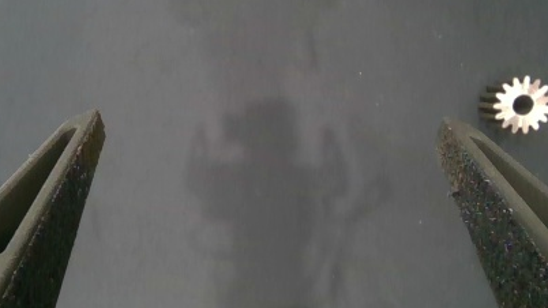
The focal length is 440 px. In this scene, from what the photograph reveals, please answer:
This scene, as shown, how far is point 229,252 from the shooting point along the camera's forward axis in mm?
386

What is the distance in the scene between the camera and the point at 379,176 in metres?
0.377

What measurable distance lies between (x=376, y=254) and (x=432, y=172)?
83 millimetres

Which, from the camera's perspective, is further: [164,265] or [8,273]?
[164,265]

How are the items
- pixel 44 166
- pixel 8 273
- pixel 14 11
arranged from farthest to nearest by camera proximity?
pixel 14 11, pixel 44 166, pixel 8 273

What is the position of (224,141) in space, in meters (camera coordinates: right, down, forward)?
(-0.043, -0.011, 0.371)

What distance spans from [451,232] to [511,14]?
0.591 ft

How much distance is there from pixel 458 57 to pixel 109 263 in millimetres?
342

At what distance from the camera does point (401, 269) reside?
38.9 cm

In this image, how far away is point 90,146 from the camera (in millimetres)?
110

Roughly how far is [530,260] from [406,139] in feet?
0.954

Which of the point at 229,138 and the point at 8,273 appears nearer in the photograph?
the point at 8,273

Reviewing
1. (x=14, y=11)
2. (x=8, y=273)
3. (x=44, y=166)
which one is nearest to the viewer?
(x=8, y=273)

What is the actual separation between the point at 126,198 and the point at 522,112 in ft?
1.068

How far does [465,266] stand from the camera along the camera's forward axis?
0.389m

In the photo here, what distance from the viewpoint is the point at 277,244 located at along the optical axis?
0.385 m

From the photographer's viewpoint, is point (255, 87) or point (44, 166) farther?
point (255, 87)

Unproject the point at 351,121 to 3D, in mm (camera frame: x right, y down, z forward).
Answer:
(62, -27, 370)

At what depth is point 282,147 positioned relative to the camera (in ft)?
1.223

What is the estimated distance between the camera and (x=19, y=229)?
78 mm

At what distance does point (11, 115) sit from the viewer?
36.4cm

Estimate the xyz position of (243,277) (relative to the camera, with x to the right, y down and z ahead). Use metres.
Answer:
(-0.028, 0.108, 0.389)

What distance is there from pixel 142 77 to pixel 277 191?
0.149 metres
